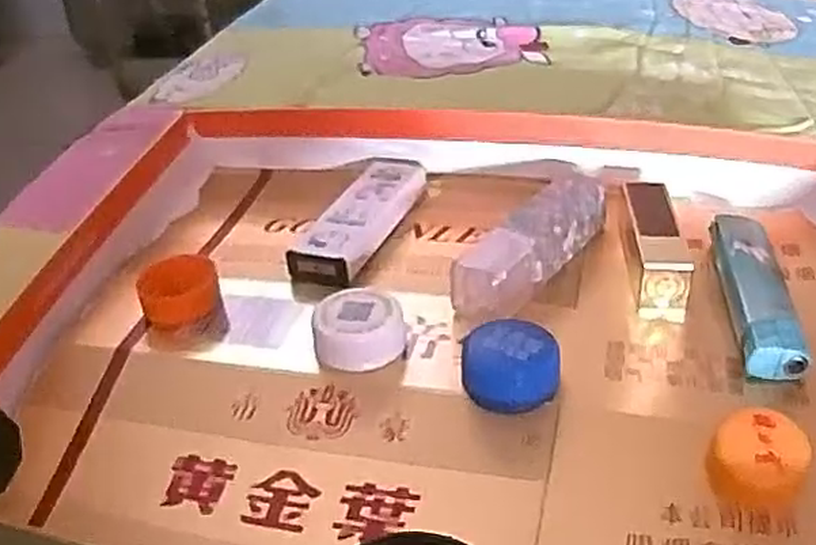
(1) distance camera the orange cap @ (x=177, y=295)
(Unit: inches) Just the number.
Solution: 11.2
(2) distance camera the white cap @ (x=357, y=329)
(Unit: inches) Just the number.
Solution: 10.2
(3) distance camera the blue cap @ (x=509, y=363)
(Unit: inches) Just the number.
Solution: 9.5
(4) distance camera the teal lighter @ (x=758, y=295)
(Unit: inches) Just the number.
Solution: 10.3
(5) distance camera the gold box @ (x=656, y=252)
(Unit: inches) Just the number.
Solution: 10.8
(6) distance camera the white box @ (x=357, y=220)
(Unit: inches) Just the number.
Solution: 12.3
